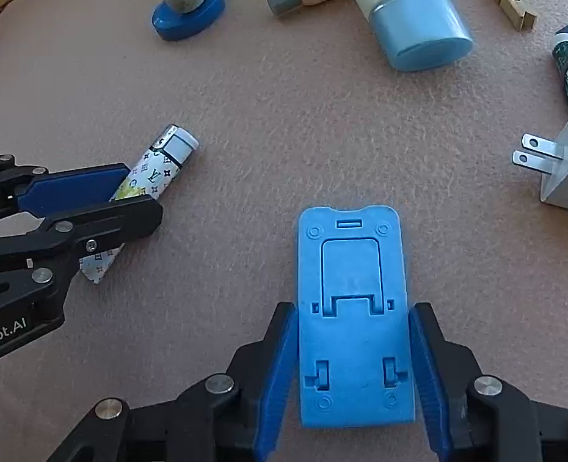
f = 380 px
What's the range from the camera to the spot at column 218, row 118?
roughly 18.2 cm
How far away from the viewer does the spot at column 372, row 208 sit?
roughly 13.3 cm
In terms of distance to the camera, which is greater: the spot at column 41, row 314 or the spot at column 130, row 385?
the spot at column 130, row 385
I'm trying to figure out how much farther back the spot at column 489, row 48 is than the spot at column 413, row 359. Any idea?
roughly 5.0 cm
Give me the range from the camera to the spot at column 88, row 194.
roughly 16.4 cm
